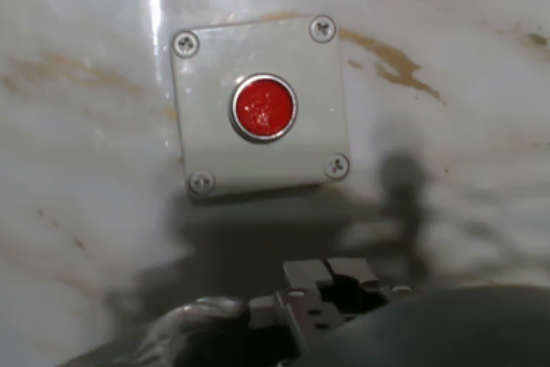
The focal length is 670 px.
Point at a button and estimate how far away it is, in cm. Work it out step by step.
Location: (264, 96)
Endpoints: (263, 74), (263, 140)
Span in pixels = 140 − 74 = 66 px
Physical span ≈ 2.9 cm
Distance = focal length × physical span ÷ span in pixels = 670 × 2.9 ÷ 66 = 29.4 cm
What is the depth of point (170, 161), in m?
0.379
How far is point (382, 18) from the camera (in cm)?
37.8
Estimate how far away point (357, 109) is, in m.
0.381
